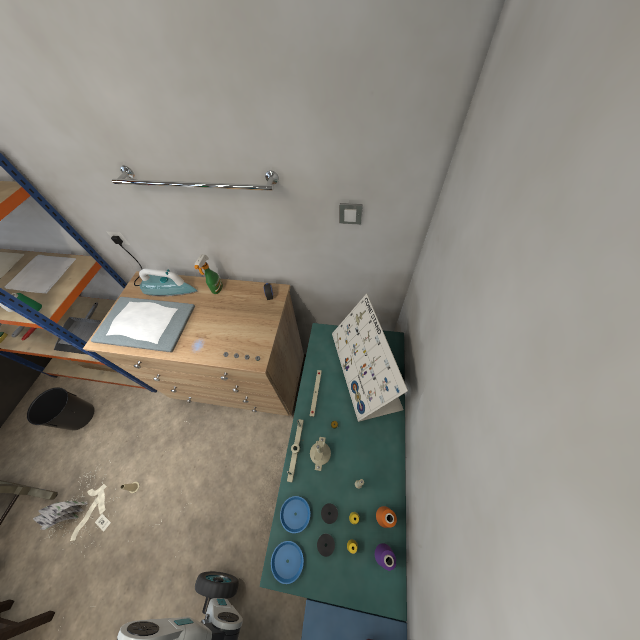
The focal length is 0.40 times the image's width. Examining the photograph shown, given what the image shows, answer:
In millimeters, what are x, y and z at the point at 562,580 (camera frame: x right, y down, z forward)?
(252, 270, 287)

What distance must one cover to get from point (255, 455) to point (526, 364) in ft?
5.829

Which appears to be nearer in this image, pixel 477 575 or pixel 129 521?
pixel 477 575

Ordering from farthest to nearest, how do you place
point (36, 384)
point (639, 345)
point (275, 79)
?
point (36, 384), point (275, 79), point (639, 345)

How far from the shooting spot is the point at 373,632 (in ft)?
2.594

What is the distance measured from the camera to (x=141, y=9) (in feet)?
2.208

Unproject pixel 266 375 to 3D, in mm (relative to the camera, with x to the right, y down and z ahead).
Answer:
(-243, 252, 1256)

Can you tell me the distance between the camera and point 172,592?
145.3 cm

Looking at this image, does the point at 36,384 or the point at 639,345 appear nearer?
the point at 639,345

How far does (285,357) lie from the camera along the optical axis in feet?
5.163

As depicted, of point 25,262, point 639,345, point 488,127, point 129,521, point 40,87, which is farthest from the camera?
point 129,521

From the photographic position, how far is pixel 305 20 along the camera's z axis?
0.645 metres

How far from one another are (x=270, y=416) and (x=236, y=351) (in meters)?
0.853

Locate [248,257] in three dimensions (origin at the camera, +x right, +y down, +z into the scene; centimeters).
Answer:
(-34.9, -30.5, 134.9)

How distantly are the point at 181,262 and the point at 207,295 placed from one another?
228 mm

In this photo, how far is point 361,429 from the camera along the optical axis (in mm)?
1092

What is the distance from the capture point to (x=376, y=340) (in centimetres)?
105.1

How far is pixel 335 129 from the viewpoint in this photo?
32.47 inches

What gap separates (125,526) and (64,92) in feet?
6.864

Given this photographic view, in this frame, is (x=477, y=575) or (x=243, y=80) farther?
(x=243, y=80)

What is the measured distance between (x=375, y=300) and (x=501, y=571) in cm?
117.8

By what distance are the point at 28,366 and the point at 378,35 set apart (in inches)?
110.20

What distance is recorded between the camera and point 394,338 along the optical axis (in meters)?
1.307
